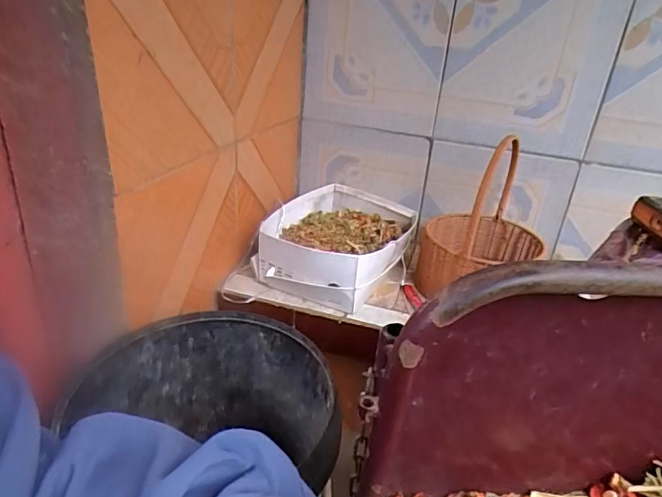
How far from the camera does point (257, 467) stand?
0.927ft

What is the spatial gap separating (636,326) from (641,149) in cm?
73.3

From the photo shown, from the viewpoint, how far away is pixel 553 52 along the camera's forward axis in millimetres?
836

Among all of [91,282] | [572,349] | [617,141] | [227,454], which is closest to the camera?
[227,454]

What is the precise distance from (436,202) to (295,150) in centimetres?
32.8

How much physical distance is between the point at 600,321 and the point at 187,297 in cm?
63.0

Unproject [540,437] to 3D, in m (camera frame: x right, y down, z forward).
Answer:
(0.183, 0.165, 0.412)

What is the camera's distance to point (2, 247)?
22.75 inches

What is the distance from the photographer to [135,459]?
0.933ft

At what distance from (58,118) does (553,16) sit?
0.787 m

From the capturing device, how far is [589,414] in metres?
0.340

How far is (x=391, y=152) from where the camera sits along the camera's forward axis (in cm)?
100.3

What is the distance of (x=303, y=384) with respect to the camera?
643 millimetres

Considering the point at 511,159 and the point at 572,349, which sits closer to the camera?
the point at 572,349

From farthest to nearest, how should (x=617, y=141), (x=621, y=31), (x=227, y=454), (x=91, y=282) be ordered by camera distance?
(x=617, y=141) > (x=621, y=31) > (x=91, y=282) > (x=227, y=454)

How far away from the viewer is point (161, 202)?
0.648 m

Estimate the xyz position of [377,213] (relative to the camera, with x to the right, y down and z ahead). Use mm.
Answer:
(97, -72, 973)

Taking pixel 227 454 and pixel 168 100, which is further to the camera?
pixel 168 100

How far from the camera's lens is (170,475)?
25.4 centimetres

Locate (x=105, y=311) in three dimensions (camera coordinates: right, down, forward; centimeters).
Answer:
(-29.7, 8.3, 62.4)

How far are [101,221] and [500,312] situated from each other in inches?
19.15

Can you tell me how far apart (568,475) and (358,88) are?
798 millimetres

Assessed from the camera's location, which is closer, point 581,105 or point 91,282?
point 91,282
